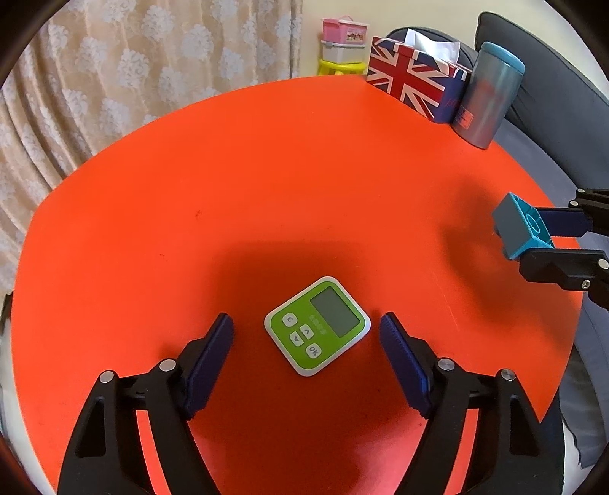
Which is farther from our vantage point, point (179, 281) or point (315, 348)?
point (179, 281)

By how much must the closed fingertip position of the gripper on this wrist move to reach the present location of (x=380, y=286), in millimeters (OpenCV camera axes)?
(44, -18, 3)

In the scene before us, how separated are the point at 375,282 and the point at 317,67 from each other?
57.53 inches

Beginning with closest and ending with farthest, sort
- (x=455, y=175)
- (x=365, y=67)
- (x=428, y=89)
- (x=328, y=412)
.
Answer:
1. (x=328, y=412)
2. (x=455, y=175)
3. (x=428, y=89)
4. (x=365, y=67)

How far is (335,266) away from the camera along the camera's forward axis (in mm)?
139

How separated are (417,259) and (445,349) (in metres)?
0.06

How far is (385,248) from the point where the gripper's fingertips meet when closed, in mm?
67

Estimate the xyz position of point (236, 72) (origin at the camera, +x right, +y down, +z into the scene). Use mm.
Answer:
(-322, -837, 775)

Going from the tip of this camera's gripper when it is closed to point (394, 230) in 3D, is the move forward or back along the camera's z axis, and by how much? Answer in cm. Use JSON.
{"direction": "forward", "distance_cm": 2.4}

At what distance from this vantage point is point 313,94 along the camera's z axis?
27.1cm

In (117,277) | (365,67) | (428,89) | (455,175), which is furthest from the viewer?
(365,67)

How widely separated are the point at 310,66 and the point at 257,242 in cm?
138.2

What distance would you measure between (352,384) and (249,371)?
0.05 meters

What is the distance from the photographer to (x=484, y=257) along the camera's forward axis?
0.481 feet

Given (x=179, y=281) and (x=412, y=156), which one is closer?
(x=179, y=281)

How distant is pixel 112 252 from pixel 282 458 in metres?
0.18

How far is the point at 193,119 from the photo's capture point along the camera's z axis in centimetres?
23.4

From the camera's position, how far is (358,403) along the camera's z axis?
101 mm

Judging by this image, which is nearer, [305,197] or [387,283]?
[387,283]

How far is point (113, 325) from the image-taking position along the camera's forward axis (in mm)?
111

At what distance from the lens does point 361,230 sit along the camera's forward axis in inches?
6.02

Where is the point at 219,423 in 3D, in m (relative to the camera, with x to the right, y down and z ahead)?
(-0.045, 0.085, 0.092)

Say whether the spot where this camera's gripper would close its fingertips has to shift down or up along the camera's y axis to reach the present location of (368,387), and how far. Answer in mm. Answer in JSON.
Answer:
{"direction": "down", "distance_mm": 32}

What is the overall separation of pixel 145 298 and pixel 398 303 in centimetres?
15.7

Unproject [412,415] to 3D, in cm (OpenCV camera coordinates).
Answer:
(5.6, 8.5, 9.6)

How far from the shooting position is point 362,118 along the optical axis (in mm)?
237

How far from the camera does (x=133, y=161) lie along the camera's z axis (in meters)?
0.20
